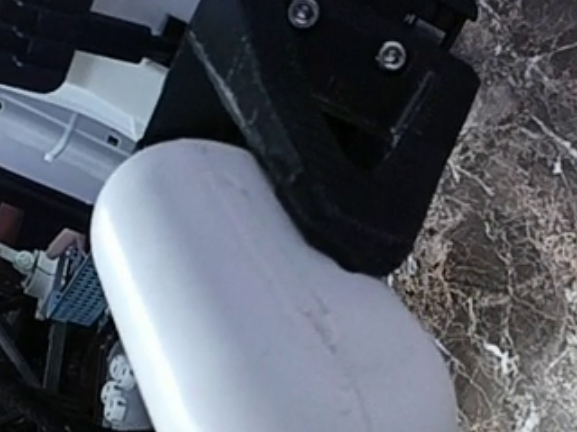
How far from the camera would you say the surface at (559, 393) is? 29.7 cm.
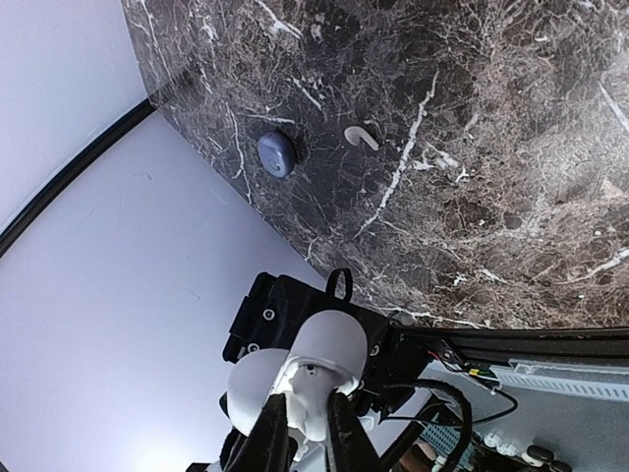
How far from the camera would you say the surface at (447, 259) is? 31.4 cm.
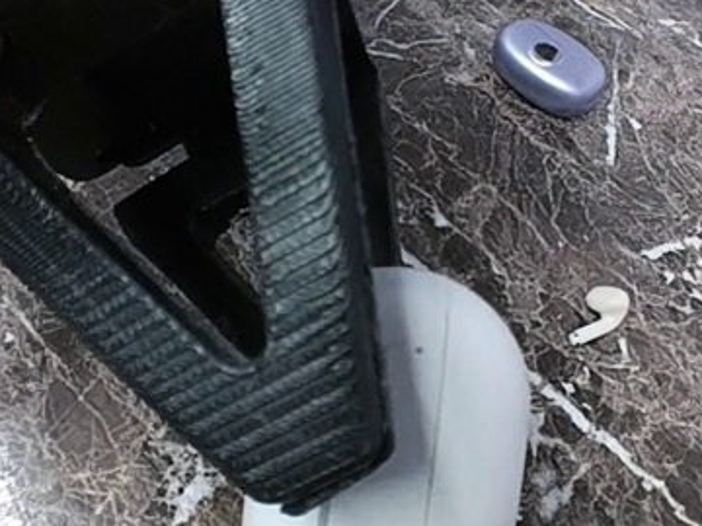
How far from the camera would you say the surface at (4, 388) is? 21.7 cm.
